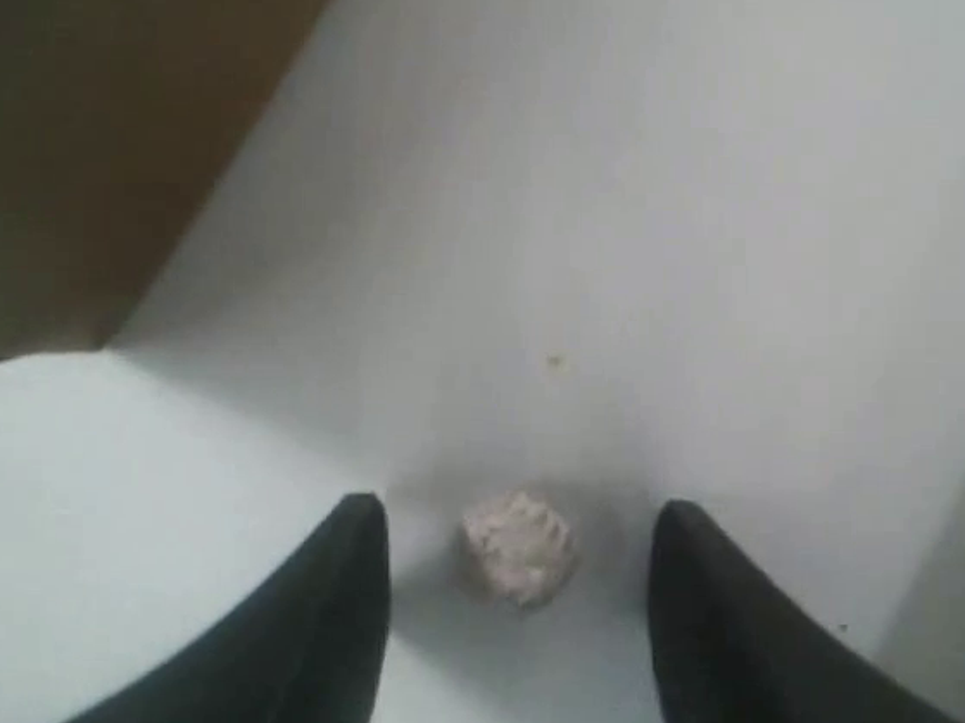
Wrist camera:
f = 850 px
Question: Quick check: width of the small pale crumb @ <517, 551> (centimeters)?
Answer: Approximately 1.7 cm.

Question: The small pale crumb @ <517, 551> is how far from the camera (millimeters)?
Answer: Close to 122 mm.

